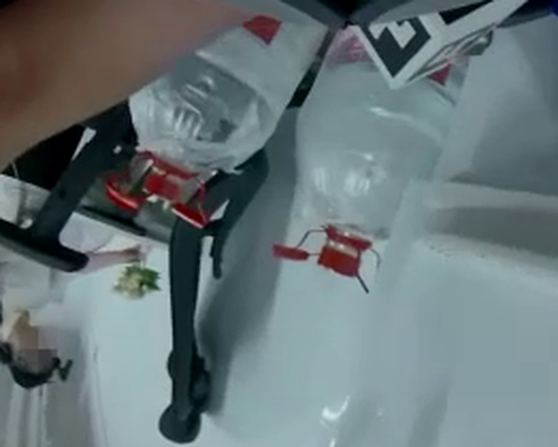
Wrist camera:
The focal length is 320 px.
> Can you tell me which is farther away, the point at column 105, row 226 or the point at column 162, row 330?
point at column 162, row 330
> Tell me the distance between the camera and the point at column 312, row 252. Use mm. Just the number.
552
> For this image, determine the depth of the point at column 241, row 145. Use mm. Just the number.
488
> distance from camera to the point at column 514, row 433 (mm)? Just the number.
162
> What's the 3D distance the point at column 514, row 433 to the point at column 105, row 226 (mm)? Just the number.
1240
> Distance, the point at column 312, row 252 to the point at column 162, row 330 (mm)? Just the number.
1116
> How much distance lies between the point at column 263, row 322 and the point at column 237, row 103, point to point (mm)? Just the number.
606
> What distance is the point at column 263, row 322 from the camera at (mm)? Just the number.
866
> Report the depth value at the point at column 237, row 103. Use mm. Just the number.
449
